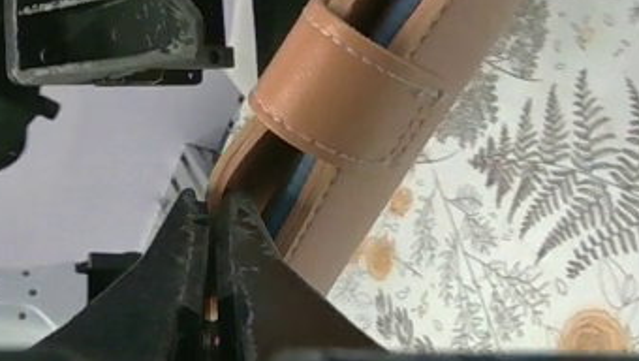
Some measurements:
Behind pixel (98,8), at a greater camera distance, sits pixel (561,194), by 0.176 m.
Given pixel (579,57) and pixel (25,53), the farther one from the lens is pixel (579,57).
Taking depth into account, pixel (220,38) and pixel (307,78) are 0.198 m apart.
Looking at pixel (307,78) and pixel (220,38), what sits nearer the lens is pixel (307,78).
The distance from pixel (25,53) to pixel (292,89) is 0.155 m.
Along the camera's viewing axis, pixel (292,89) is 0.136 m out.
